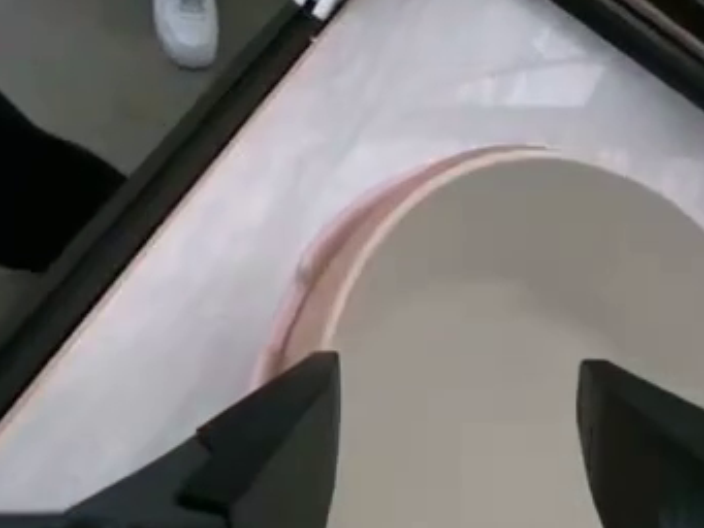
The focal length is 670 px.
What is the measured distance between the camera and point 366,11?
13.04 inches

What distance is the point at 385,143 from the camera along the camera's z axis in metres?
0.305

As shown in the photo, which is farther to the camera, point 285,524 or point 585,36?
point 585,36

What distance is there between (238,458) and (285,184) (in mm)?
220

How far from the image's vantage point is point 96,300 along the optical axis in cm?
24.3

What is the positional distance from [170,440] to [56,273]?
7.1cm

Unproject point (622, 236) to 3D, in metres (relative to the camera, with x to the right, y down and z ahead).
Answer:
(0.089, -0.009, 0.214)

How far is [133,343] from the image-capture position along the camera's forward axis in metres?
0.240

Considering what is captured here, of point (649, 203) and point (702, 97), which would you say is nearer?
point (649, 203)

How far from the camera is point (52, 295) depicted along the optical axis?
23.9cm

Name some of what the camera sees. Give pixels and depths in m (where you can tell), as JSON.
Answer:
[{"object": "cream bowl", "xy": [581, 326], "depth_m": 0.240}, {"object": "salmon-pink bowl", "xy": [318, 265]}, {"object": "black frame rail", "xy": [147, 205], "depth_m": 0.260}]

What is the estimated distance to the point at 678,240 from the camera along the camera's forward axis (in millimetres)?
209

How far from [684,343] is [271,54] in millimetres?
209

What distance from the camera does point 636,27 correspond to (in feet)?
1.224

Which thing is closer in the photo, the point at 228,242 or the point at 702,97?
the point at 228,242

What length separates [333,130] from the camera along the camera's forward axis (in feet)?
0.980

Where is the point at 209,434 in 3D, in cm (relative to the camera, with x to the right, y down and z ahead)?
(-1.6, 1.9, 7.6)

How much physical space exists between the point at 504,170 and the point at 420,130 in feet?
0.431
